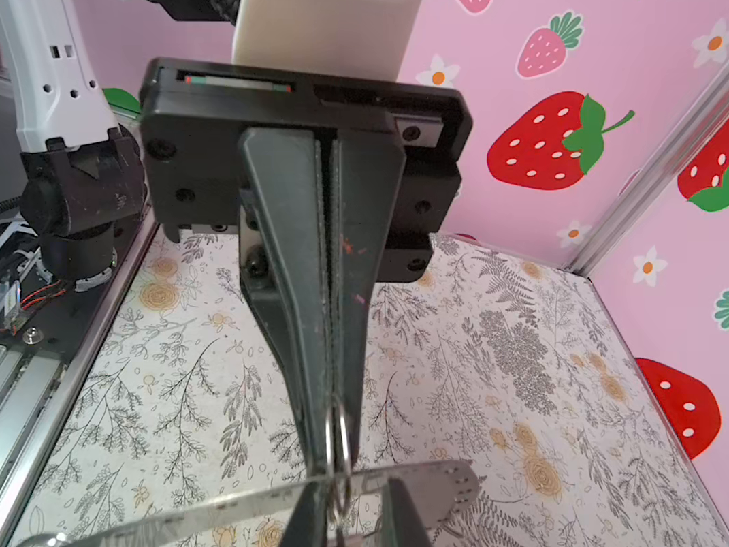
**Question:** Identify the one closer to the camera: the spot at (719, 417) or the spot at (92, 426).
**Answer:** the spot at (92, 426)

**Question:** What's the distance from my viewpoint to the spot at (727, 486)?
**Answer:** 600 mm

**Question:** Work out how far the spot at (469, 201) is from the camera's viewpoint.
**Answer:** 805 mm

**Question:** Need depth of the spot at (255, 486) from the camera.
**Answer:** 396 mm

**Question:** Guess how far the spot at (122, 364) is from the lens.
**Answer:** 424 mm

